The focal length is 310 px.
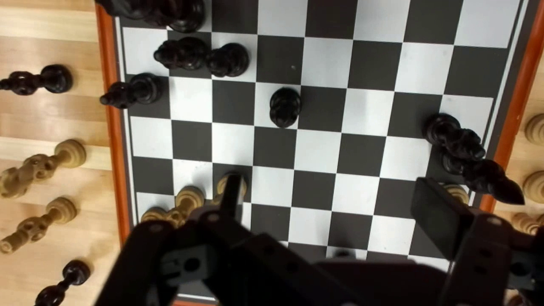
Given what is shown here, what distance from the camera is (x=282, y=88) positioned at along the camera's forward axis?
0.275 metres

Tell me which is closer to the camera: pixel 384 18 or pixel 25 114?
pixel 384 18

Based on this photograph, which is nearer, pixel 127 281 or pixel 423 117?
pixel 127 281

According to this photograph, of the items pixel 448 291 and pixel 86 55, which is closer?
pixel 448 291

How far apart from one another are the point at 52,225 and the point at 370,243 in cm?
36.4

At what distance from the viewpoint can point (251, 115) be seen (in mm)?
286

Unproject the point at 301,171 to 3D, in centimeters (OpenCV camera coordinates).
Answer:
(2.8, 1.8, 29.8)

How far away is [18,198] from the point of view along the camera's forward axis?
363mm

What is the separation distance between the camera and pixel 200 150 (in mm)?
301

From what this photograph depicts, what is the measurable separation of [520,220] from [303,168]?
8.54 inches

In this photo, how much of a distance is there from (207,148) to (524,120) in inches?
11.34

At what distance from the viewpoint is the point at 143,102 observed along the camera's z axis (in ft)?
0.920

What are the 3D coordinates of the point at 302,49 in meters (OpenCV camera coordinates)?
(0.025, -0.088, 0.264)

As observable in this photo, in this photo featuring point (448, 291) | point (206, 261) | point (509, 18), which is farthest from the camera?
point (509, 18)

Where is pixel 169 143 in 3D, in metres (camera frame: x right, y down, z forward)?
(-0.100, -0.010, 0.302)

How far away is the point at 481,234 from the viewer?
0.341 feet

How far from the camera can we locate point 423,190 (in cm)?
14.9

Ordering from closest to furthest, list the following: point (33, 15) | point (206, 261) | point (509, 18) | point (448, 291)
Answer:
point (448, 291)
point (206, 261)
point (509, 18)
point (33, 15)

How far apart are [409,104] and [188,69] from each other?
19.4cm

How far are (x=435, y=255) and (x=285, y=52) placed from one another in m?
0.245

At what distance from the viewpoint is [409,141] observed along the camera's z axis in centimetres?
27.8

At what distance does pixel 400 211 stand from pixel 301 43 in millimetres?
182

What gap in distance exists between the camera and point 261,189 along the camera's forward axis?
0.308m
